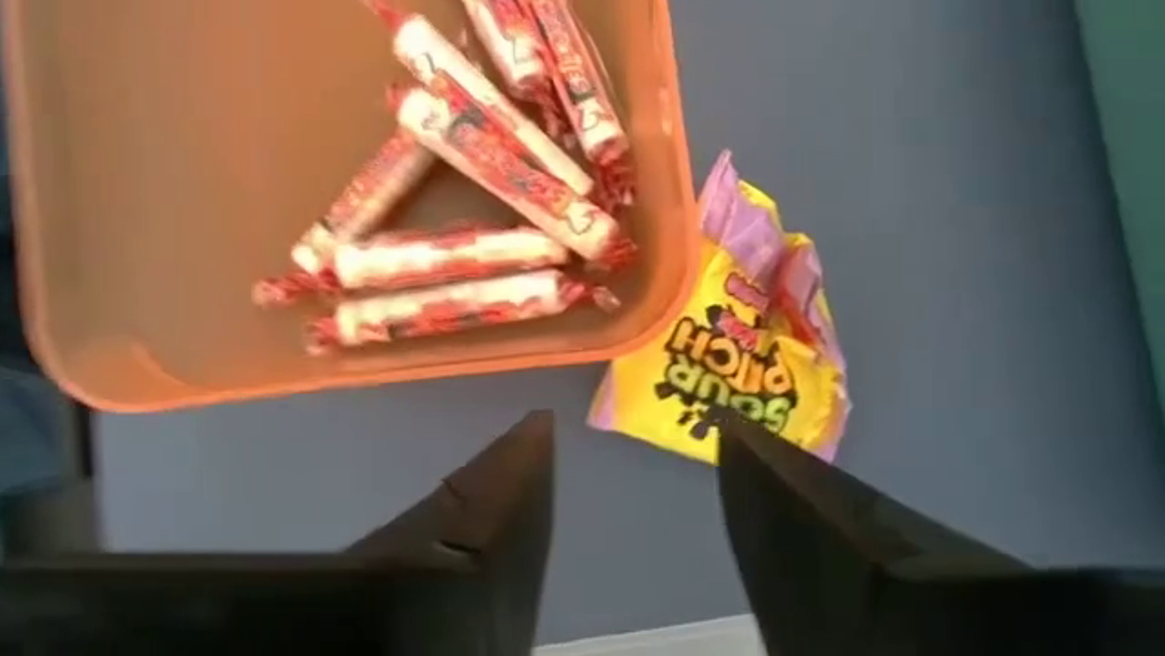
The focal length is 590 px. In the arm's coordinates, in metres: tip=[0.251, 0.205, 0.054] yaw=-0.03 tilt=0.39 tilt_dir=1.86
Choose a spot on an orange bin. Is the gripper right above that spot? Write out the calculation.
Orange bin: at (201, 119)
Spot straight below the gripper: (650, 404)
Gap right in the picture ≈ -0.119 m
Gap up in the picture ≈ 0.075 m
Picture right, in the arm's axes = (cos(yaw), sin(yaw)) = (cos(-0.03), sin(-0.03)) = (1.000, -0.030)
Picture up, in the arm's axes = (-sin(yaw), cos(yaw)) = (0.030, 1.000)
Move = gap right × picture right + gap up × picture up = -0.119 × (1.000, -0.030) + 0.075 × (0.030, 1.000) = (-0.117, 0.079) m
New position = tip + move = (0.251, 0.205) + (-0.117, 0.079) = (0.134, 0.284) m
Distance to move = √((-0.117)² + 0.079²) = 0.141 m
Lined up (within 0.02 m)? 0.141 ≥ 0.02, so no
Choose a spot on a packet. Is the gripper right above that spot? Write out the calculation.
Packet: at (747, 356)
Spot straight below the gripper: (650, 404)
Gap right in the picture ≈ 0.024 m
Gap up in the picture ≈ 0.013 m
Picture right, in the arm's axes = (cos(yaw), sin(yaw)) = (cos(-0.03), sin(-0.03)) = (1.000, -0.030)
Picture up, in the arm's axes = (-sin(yaw), cos(yaw)) = (0.030, 1.000)
Move = gap right × picture right + gap up × picture up = 0.024 × (1.000, -0.030) + 0.013 × (0.030, 1.000) = (0.024, 0.012) m
New position = tip + move = (0.251, 0.205) + (0.024, 0.012) = (0.275, 0.217) m
Distance to move = √(0.024² + 0.012²) = 0.027 m
Lined up (within 0.02 m)? 0.027 ≥ 0.02, so no
